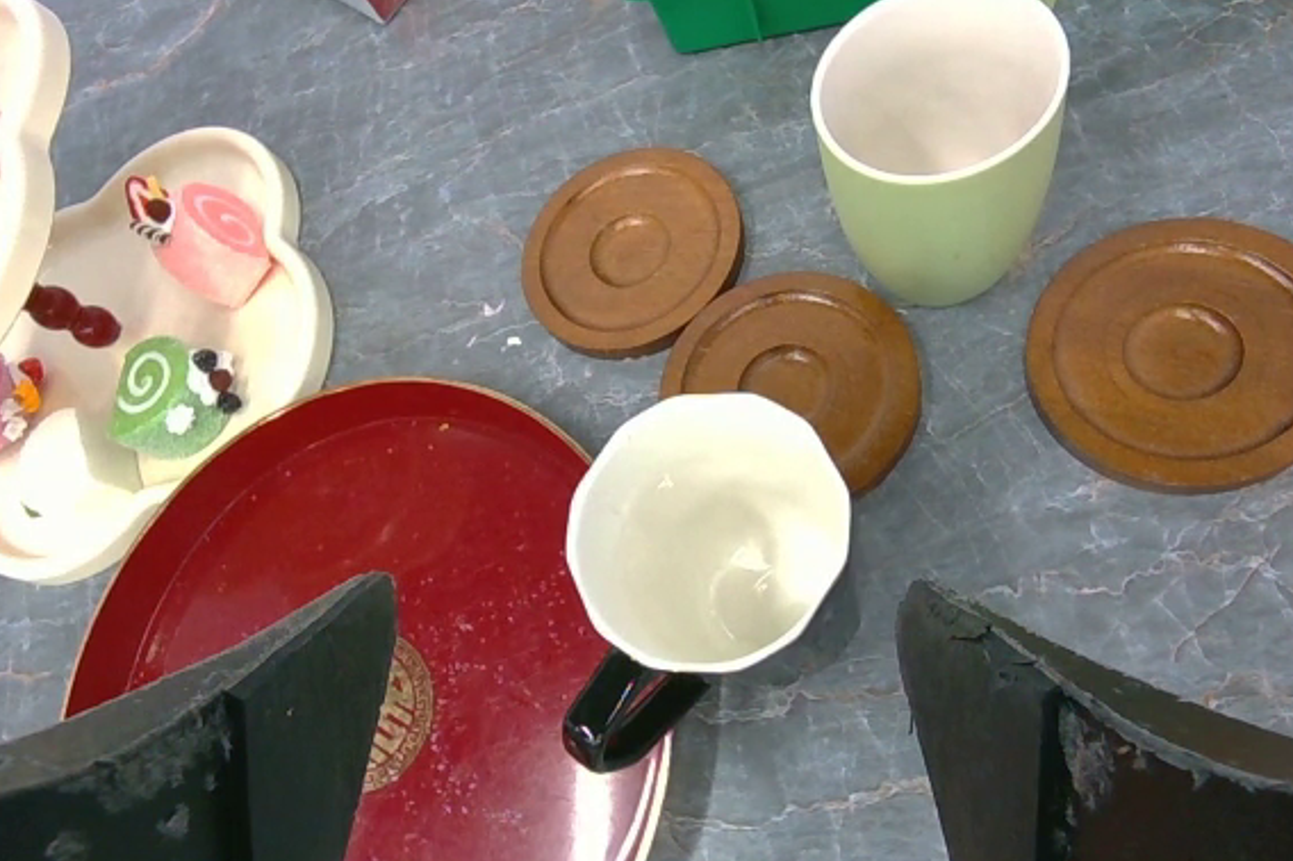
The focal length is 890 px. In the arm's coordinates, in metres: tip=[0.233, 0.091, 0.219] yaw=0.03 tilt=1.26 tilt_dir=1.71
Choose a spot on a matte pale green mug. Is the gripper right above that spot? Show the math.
Matte pale green mug: pixel (939, 89)
Where the gripper would land: (822, 724)
Error right in the picture ≈ 0.071 m
Error up in the picture ≈ 0.222 m
Picture right, in the arm's axes = (cos(yaw), sin(yaw)) = (cos(0.03), sin(0.03)) = (1.000, 0.030)
Picture up, in the arm's axes = (-sin(yaw), cos(yaw)) = (-0.030, 1.000)
Move = error right × picture right + error up × picture up = 0.071 × (1.000, 0.030) + 0.222 × (-0.030, 1.000) = (0.064, 0.224) m
New position = tip + move = (0.233, 0.091) + (0.064, 0.224) = (0.297, 0.315) m
Length of the move = √(0.064² + 0.224²) = 0.233 m
Lined up (within 0.02 m)? 0.233 ≥ 0.02, so no
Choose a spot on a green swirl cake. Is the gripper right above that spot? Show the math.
Green swirl cake: pixel (174, 388)
Where the gripper would land: (822, 724)
Error right in the picture ≈ -0.306 m
Error up in the picture ≈ 0.174 m
Picture right, in the arm's axes = (cos(yaw), sin(yaw)) = (cos(0.03), sin(0.03)) = (1.000, 0.030)
Picture up, in the arm's axes = (-sin(yaw), cos(yaw)) = (-0.030, 1.000)
Move = error right × picture right + error up × picture up = -0.306 × (1.000, 0.030) + 0.174 × (-0.030, 1.000) = (-0.311, 0.165) m
New position = tip + move = (0.233, 0.091) + (-0.311, 0.165) = (-0.078, 0.256) m
Length of the move = √((-0.311)² + 0.165²) = 0.352 m
Lined up (within 0.02 m)? 0.352 ≥ 0.02, so no
